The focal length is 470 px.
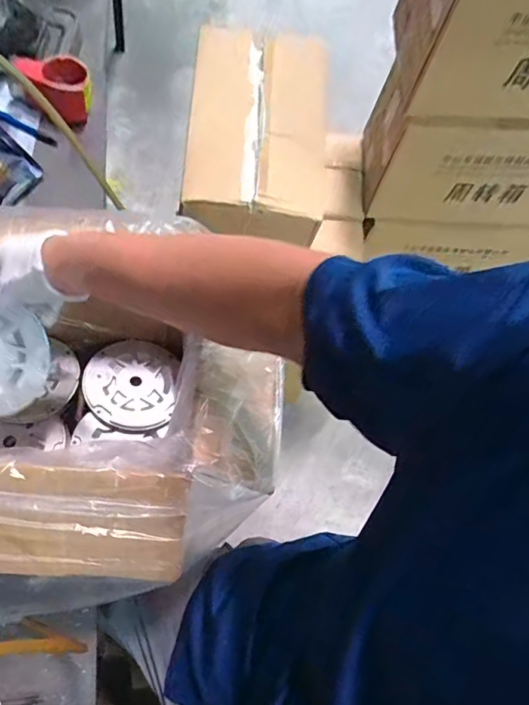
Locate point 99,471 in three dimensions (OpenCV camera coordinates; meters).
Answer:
(-0.155, 0.112, 0.404)

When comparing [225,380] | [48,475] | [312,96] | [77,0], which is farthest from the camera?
[77,0]

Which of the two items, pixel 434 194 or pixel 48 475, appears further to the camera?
pixel 434 194

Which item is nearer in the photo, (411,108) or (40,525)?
(40,525)

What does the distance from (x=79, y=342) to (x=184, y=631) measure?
1.362ft

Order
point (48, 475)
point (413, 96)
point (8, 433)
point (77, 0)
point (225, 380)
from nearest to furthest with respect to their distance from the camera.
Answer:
1. point (48, 475)
2. point (225, 380)
3. point (8, 433)
4. point (413, 96)
5. point (77, 0)

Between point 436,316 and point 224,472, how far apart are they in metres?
0.247

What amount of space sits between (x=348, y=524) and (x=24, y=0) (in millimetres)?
1512

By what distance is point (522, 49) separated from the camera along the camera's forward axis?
987 millimetres

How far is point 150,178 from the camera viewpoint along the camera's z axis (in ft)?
6.105

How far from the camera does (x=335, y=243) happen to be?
126.4 centimetres

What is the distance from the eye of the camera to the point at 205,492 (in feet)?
1.388

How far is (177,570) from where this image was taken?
1.407 ft

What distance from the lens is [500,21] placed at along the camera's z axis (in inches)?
37.38

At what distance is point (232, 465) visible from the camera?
459mm

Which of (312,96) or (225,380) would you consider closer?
(225,380)

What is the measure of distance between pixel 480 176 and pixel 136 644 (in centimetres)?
110.0

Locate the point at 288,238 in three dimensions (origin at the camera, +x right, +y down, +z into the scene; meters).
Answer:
(0.024, -0.177, 0.953)

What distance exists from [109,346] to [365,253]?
32.10 inches

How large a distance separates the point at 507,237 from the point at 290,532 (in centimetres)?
85.5

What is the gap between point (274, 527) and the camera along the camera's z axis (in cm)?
123.0

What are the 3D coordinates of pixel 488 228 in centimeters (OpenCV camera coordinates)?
(46.9, -23.0, 128.3)

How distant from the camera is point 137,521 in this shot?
1.359 ft
